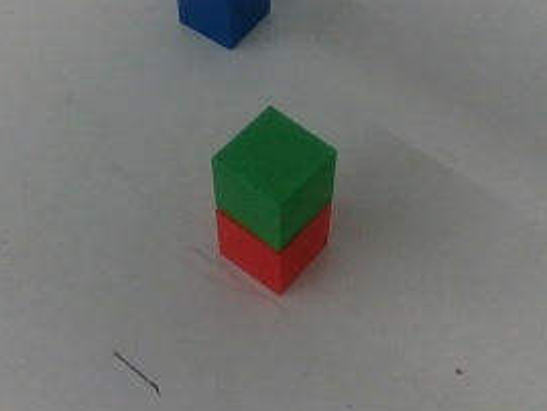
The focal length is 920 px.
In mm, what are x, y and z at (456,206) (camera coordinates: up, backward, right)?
(-1, -596, 117)

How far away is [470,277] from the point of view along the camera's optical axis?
1.872 ft

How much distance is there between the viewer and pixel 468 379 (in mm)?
536

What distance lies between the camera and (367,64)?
65.3 centimetres

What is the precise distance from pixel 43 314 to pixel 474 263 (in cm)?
26.6

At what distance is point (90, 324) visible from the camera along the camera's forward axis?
54.9 cm

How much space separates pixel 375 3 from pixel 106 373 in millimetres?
337

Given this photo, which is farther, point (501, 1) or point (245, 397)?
point (501, 1)

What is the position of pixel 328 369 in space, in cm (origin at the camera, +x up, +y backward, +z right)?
(-9.5, -53.7, 3.2)

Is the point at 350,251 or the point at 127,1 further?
the point at 127,1

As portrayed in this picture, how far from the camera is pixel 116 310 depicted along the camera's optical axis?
0.555 m

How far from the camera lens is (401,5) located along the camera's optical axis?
2.240ft

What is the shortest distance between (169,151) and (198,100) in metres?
0.046

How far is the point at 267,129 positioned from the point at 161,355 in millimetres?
149

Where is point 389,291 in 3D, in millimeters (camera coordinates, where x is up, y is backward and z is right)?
(-52, -563, 70)

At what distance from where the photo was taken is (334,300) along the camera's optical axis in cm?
56.0

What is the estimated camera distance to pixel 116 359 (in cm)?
53.8

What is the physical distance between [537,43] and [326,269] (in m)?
0.239

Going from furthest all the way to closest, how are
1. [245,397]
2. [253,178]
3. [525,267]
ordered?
[525,267], [245,397], [253,178]

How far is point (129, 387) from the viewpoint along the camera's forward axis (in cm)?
52.9

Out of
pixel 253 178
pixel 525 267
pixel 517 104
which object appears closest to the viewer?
pixel 253 178

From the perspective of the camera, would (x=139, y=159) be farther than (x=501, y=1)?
No

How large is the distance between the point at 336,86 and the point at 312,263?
0.140 m
